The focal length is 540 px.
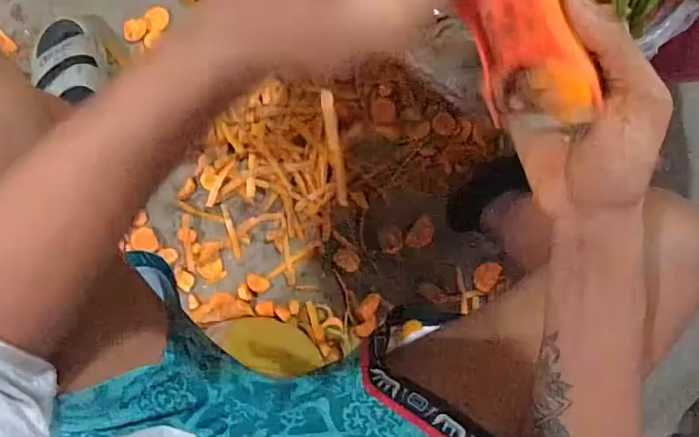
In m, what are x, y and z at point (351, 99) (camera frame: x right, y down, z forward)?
(0.005, -0.179, 0.799)

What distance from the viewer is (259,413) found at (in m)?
0.429

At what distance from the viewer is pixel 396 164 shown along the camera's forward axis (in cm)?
82.3

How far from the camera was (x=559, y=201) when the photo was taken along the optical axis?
273 mm

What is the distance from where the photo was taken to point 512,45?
222 millimetres

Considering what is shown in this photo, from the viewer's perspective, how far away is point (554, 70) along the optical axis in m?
0.220

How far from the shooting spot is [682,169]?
933 millimetres

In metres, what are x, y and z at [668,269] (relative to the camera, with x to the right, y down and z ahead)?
(0.228, 0.030, 0.336)

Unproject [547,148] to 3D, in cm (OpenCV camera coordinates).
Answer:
(10.2, -3.7, 26.4)

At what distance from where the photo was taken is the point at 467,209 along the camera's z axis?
848mm

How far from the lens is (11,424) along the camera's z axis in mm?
206

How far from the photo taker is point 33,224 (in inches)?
8.92
